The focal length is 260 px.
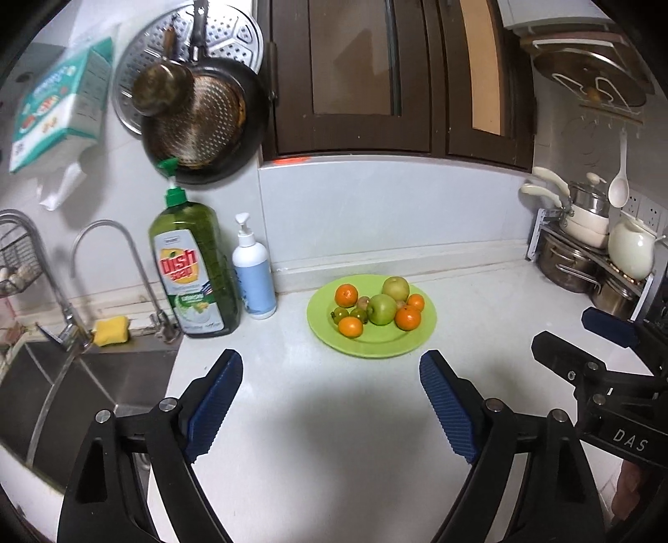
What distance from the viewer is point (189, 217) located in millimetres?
311

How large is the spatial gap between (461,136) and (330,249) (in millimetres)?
424

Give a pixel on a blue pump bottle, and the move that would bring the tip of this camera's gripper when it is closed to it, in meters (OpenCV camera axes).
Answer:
(253, 280), offset (-0.124, -0.040, 0.268)

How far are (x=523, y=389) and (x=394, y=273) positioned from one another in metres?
0.36

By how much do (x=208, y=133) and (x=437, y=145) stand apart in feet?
1.55

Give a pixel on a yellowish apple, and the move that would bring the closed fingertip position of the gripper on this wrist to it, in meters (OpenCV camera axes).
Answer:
(395, 288), offset (0.114, -0.026, 0.305)

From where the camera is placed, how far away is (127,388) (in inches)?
12.06

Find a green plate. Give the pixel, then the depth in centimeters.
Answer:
(372, 349), 35.6 centimeters

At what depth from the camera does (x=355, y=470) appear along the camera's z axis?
8.66 inches

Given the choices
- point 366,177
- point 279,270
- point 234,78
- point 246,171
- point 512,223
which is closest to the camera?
point 234,78

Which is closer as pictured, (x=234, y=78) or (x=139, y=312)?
(x=234, y=78)

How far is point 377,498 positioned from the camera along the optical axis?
0.19 meters

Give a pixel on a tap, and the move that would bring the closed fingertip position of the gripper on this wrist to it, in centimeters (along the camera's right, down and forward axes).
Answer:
(140, 269), offset (-32.0, -5.9, 21.6)

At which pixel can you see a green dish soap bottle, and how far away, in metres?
(194, 271), 0.335 metres

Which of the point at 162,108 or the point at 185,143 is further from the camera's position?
the point at 185,143

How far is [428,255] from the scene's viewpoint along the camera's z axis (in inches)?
21.33

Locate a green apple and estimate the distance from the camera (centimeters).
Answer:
(382,309), 39.4 centimeters

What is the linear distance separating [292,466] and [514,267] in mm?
696

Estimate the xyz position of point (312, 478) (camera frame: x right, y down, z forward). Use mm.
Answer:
(-19, 206, 212)

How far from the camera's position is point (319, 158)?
1.428ft

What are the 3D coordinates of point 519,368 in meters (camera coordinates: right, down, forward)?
(0.298, 0.133, 0.306)

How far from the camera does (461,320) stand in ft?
1.36

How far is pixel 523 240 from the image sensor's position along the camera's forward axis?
59.7cm
